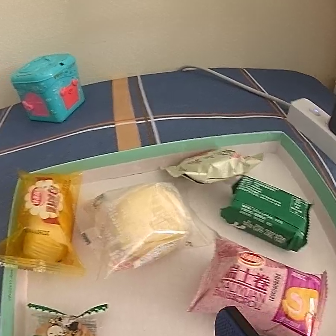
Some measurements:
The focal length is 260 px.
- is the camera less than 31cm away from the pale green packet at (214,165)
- Yes.
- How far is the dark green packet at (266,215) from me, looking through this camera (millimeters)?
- 204mm.
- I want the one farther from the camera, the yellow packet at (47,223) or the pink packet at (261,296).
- The yellow packet.
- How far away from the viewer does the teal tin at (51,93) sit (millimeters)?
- 322mm.
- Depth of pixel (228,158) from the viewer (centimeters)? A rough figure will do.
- 23cm.
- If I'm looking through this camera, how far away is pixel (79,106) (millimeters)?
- 388mm.
